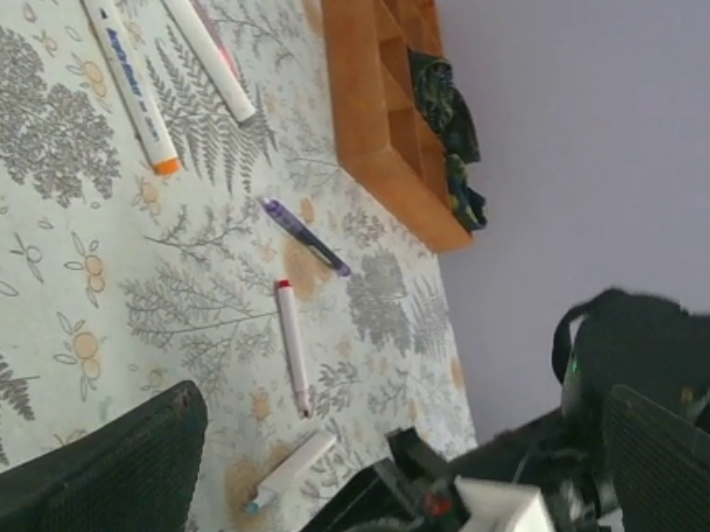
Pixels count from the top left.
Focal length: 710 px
Operator: How far am I from the purple pen at (280, 213), measured at the fingertips? Tell me briefly.
Robot: 13.3 inches away.
Operator: How much reach is still needed along the approach axis to get level with the white pen at (284, 284)? Tell me briefly.
Robot: 8.7 inches in the pointing direction.
Operator: Lateral offset, tool tip to the white pen at (284, 284)? Tell me briefly.
Robot: For the white pen at (284, 284): 3.3 inches to the left.
